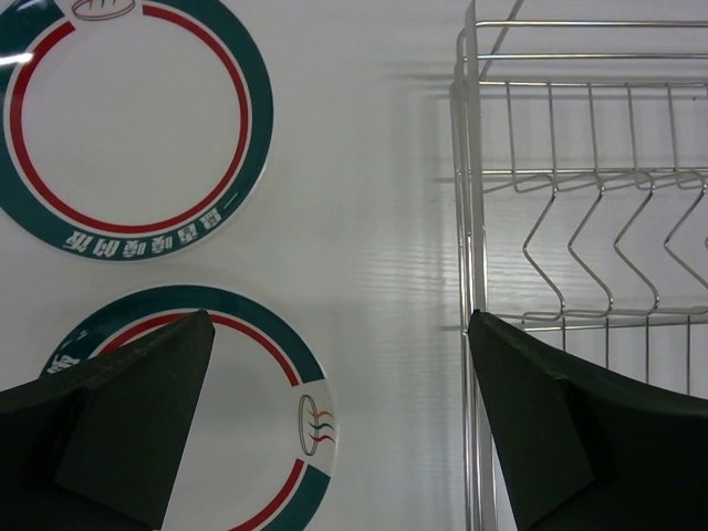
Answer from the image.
Input: how far to the plate near column 257, row 465 from the fingertips
Give it in cm.
Output: 20.0 cm
Input: The distance from the gripper fingertips to the dish rack near column 579, row 105 is what (cm)?
Output: 28.6 cm
